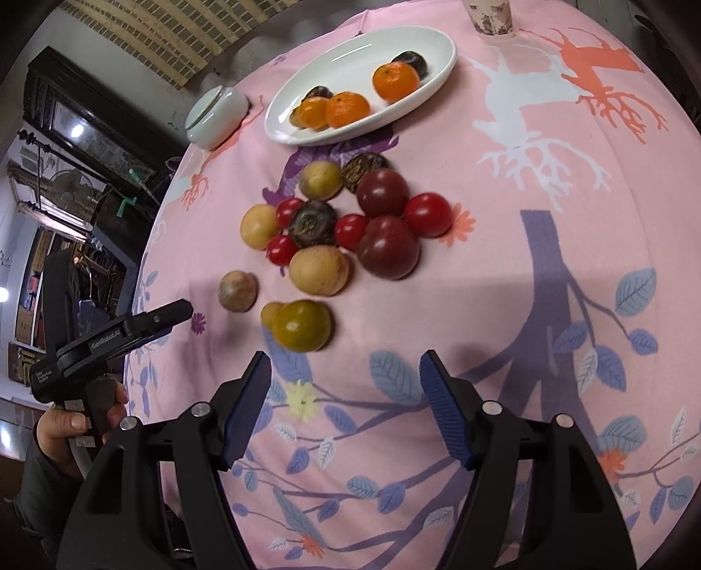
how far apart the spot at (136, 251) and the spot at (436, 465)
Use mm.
2095
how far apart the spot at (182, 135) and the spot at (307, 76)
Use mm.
1319
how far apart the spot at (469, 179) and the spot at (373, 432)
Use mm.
192
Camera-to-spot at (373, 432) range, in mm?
160
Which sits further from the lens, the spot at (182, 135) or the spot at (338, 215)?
spot at (182, 135)
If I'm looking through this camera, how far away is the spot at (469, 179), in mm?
175
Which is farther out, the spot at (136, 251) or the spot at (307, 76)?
spot at (136, 251)
